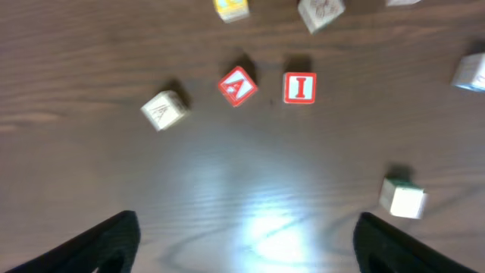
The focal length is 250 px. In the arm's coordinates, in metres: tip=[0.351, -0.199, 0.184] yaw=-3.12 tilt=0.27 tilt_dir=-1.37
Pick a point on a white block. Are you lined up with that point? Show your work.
White block: at (403, 196)
Where the gripper would land: (252, 134)
Gap right in the image: about 0.162 m
Gap up in the image: about -0.059 m
Image right, in the arm's axes = (cos(yaw), sin(yaw)) = (cos(-3.12), sin(-3.12)) = (-1.000, -0.022)
Image up, in the arm's axes = (-sin(yaw), cos(yaw)) = (0.022, -1.000)
Move = gap right * image right + gap up * image up = 0.162 * (-1.000, -0.022) + (-0.059) * (0.022, -1.000) = (-0.163, 0.055) m
New position = tip + move = (0.351, -0.199) + (-0.163, 0.055) = (0.188, -0.144) m
Distance to move = sqrt((-0.163)^2 + 0.055^2) = 0.172 m
Lined up (within 0.02 m)? 0.172 >= 0.02, so no
